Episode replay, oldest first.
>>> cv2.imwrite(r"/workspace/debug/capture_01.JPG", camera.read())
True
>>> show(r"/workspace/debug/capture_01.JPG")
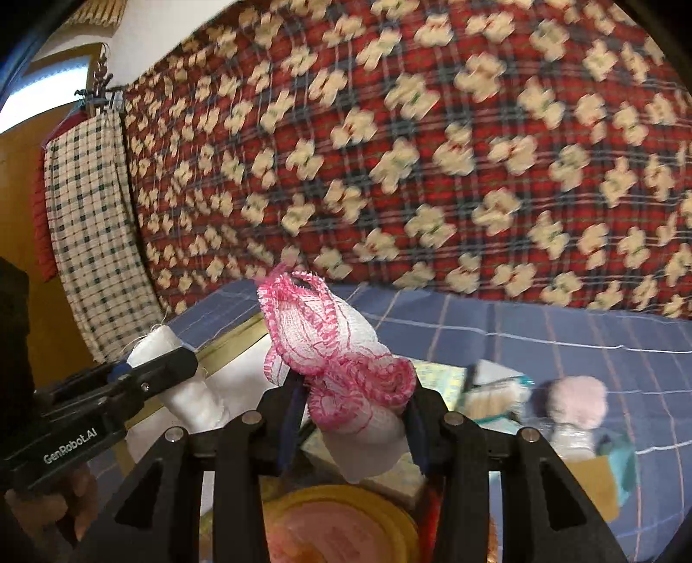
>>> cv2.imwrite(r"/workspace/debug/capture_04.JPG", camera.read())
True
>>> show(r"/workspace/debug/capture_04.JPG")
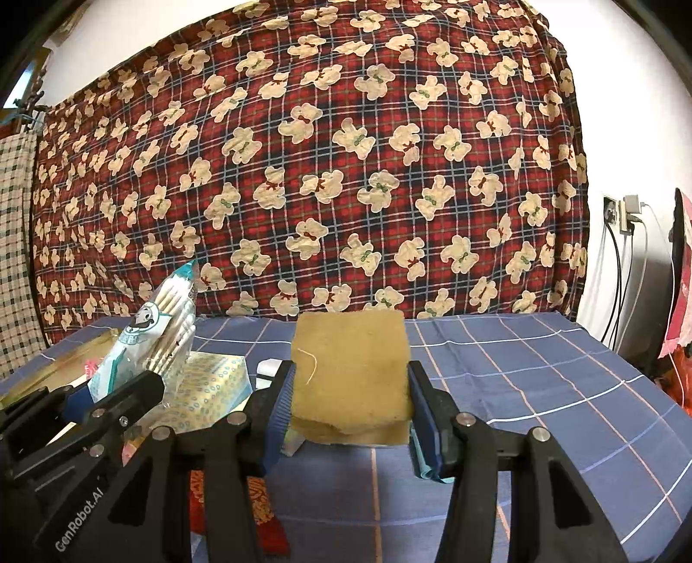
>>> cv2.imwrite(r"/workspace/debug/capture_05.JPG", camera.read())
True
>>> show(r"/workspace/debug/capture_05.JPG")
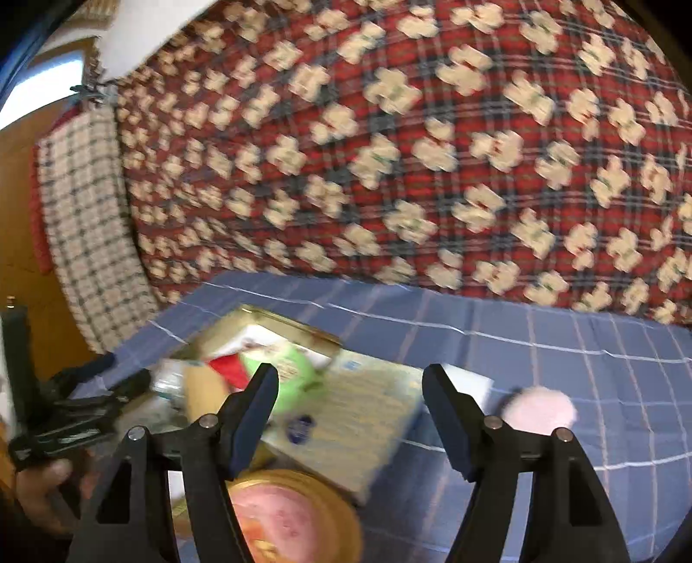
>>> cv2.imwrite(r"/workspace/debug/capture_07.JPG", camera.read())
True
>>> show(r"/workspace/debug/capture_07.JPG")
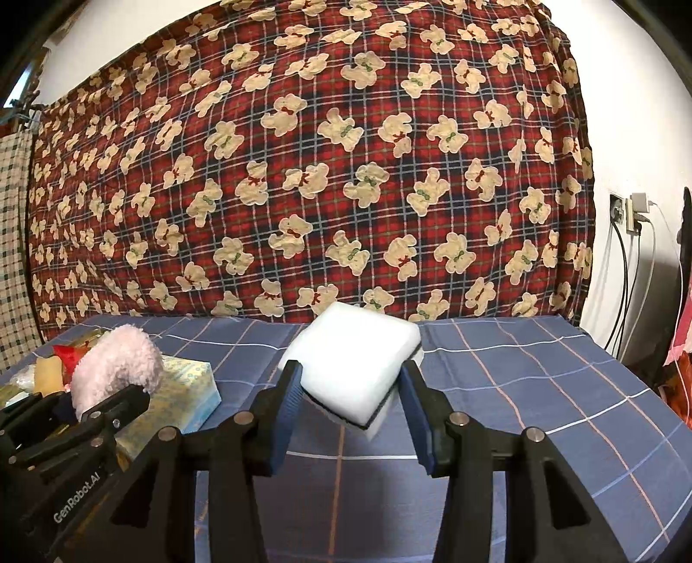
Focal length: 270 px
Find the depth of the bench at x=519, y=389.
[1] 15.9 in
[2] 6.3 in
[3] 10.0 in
3

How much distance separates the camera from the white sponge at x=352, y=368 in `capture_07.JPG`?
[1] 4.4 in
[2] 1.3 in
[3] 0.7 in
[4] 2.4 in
1

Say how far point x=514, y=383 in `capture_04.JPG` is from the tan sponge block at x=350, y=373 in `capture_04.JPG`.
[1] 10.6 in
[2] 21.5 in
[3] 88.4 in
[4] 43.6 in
1

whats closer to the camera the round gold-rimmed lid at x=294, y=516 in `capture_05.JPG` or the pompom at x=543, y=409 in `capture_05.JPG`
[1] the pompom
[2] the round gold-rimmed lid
2

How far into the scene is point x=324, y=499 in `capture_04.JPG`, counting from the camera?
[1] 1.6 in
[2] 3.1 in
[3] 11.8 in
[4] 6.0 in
4

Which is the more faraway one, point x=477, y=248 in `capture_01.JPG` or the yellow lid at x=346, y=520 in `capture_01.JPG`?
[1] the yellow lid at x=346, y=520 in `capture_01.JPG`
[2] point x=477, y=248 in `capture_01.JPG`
2

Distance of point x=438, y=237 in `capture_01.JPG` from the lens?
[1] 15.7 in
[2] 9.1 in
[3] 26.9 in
1

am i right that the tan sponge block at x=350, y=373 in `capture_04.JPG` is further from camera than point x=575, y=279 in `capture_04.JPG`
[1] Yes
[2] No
2

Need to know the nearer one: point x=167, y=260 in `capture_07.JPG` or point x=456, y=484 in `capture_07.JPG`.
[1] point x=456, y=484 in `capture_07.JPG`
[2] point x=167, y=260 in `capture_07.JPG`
1

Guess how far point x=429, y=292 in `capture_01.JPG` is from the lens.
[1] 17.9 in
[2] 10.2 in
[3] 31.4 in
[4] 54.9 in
1

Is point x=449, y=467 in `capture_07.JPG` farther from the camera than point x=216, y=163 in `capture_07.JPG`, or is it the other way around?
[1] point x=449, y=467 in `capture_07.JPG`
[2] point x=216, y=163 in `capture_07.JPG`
2

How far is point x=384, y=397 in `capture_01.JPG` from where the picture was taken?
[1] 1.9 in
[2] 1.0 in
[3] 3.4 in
3

